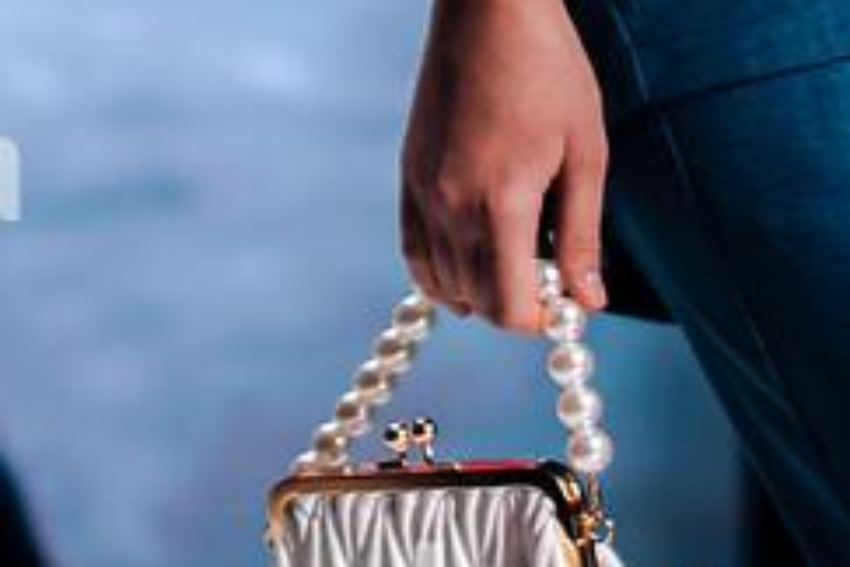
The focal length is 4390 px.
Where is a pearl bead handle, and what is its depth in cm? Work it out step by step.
Pixel: (407, 351)
Endpoints: (341, 397), (592, 372)
Size in pixels = √((592 − 341)² + (397 − 372)²) = 252 px
Physical size ≈ 9.2 cm
Distance = focal length × physical size / size in pixels = 4390 × 9.2 / 252 = 160.3 cm
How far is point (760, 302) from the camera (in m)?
1.528
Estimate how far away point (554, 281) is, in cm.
153.9
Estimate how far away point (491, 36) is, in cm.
151.6
